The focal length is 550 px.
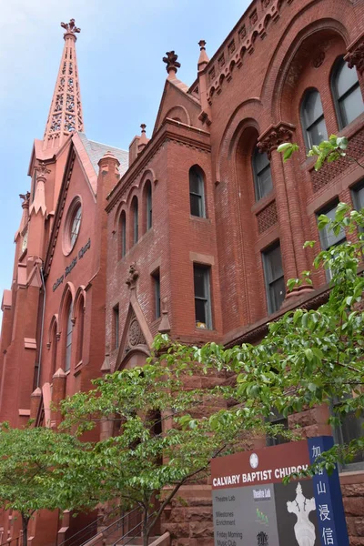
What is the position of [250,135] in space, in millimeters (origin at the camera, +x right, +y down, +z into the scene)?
(2211, -4436, 17703)

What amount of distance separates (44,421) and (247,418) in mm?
21206

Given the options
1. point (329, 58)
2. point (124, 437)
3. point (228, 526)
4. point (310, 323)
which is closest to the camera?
point (310, 323)

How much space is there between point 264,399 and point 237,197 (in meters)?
12.4

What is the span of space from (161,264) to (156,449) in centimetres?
767

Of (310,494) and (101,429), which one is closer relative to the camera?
(310,494)

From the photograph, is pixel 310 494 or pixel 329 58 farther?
pixel 329 58

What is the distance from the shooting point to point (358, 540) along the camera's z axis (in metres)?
10.0

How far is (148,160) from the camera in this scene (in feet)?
63.7

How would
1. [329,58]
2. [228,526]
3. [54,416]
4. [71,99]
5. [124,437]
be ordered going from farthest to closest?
[71,99], [54,416], [329,58], [124,437], [228,526]

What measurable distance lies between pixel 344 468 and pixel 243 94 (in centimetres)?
1156

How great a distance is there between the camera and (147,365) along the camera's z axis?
34.4 feet

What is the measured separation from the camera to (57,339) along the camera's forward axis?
2983 cm

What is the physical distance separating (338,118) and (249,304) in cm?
553

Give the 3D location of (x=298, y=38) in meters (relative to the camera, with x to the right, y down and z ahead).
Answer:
(3.18, -6.43, 15.10)

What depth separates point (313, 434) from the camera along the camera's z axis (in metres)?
11.5

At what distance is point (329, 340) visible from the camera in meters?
5.55

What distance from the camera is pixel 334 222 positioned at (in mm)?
5812

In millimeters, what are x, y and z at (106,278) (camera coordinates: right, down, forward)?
(-3248, 214, 23516)

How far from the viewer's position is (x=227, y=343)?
609 inches

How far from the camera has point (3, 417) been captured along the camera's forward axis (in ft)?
107

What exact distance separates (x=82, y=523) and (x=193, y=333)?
34.6ft

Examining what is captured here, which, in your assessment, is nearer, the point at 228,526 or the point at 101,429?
the point at 228,526
